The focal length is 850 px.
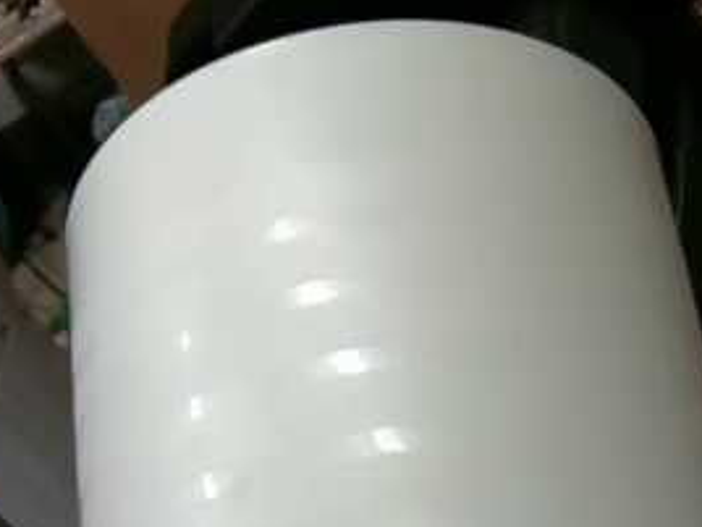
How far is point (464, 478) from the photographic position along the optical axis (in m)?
0.065

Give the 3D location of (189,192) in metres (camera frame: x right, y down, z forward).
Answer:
(-0.015, -0.006, 0.079)

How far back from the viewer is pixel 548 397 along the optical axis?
6.9 cm

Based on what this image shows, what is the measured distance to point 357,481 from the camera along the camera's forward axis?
0.216ft

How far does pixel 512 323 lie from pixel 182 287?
0.029m

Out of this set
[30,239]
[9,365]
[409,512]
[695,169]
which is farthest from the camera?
[30,239]

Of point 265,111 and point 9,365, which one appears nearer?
point 265,111

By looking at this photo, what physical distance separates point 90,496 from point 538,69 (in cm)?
6.0

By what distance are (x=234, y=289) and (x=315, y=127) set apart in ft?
0.053

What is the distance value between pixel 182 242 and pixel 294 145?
14mm

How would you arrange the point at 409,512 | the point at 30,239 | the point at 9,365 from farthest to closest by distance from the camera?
the point at 30,239
the point at 9,365
the point at 409,512

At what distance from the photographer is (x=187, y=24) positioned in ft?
0.474

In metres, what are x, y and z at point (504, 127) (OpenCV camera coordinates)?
(0.014, -0.013, 0.079)

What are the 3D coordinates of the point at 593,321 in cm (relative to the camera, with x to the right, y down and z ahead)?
(2.2, 0.5, 7.4)

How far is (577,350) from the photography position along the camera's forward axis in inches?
2.83

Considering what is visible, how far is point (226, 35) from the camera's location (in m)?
0.137

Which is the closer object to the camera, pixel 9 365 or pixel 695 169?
pixel 695 169

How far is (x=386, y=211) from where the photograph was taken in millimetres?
74

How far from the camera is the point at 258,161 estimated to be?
0.253 ft

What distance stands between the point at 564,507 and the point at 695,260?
69 millimetres

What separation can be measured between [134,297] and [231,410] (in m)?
0.017

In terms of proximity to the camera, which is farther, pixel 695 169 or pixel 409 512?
pixel 695 169

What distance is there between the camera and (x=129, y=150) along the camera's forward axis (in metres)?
0.087
